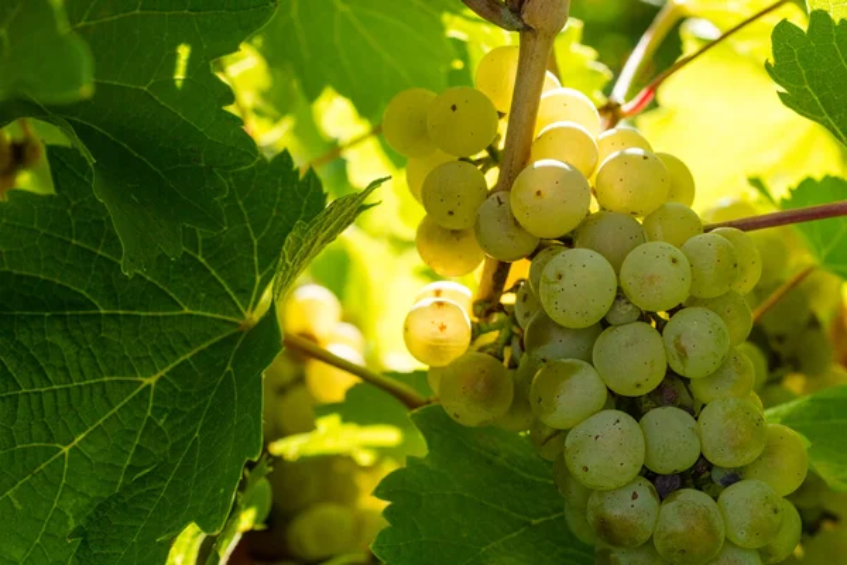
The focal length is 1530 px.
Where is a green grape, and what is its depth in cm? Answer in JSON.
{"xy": [604, 449], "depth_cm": 25.1}
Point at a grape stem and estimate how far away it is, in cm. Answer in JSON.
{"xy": [356, 370], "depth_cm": 31.8}
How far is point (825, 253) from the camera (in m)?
0.336
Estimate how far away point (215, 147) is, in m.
0.271
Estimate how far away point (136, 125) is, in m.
0.266
